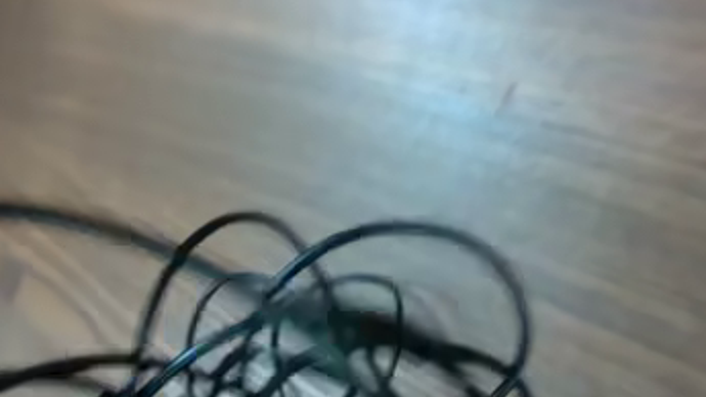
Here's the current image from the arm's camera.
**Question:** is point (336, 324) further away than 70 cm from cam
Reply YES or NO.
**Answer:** NO

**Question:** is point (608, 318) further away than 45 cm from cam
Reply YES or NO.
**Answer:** NO

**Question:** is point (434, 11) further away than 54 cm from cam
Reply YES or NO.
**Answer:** NO

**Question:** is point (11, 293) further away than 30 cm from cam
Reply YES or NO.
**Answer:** YES

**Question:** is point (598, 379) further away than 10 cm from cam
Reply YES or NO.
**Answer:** YES

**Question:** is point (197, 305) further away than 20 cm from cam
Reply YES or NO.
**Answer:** YES

